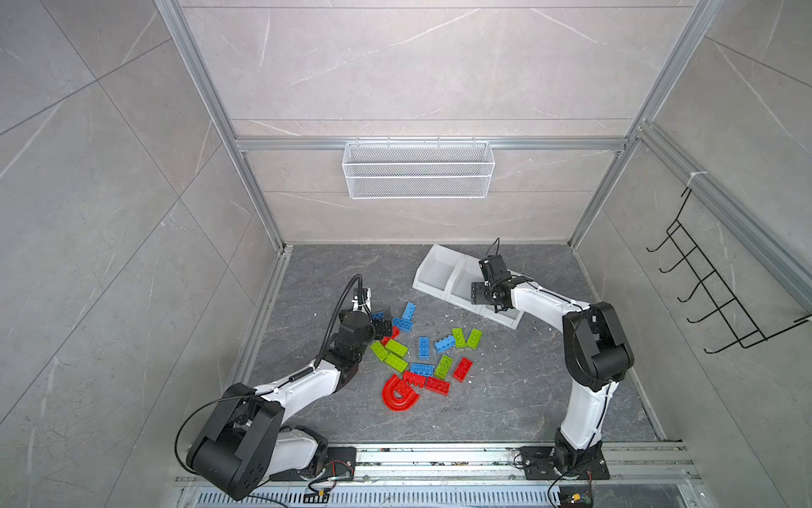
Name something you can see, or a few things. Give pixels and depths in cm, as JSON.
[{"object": "green brick", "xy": [441, 371], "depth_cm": 88.2}, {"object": "white wire mesh basket", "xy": [466, 174], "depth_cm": 89.9}, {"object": "blue brick", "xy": [423, 346], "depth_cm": 92.9}, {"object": "red arch lego piece", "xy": [409, 396], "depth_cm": 84.8}, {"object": "green brick", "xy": [396, 361], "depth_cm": 90.5}, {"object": "blue brick", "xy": [426, 370], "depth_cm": 88.6}]
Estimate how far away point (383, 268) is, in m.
1.155
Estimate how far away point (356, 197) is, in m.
0.966
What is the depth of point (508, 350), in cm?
94.6
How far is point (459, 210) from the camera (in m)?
1.158
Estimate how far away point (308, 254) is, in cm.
120.4
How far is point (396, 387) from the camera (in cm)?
85.8
